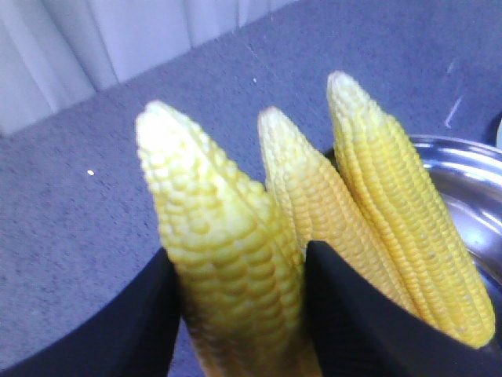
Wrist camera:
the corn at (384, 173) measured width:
1.6 inches
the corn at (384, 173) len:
6.8 inches
